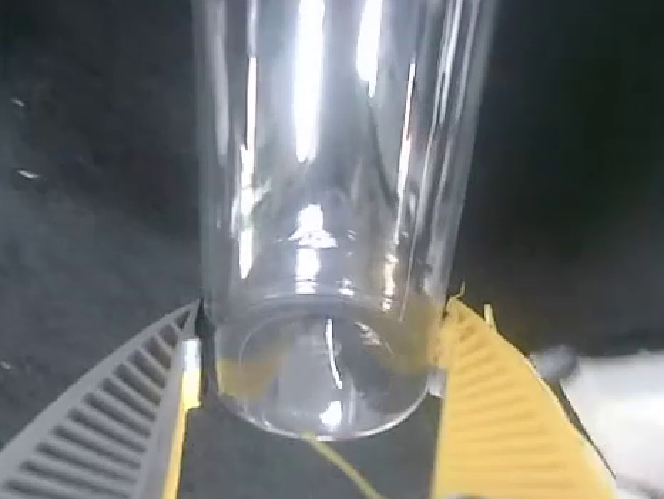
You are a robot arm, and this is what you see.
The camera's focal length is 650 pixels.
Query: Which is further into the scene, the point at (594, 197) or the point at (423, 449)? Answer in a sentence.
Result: Of the point at (594, 197) and the point at (423, 449), the one with the larger depth is the point at (423, 449).
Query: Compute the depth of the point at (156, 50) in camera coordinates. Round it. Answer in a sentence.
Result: From where the picture was taken, the point at (156, 50) is about 11 centimeters away.
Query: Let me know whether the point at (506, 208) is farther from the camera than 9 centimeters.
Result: yep
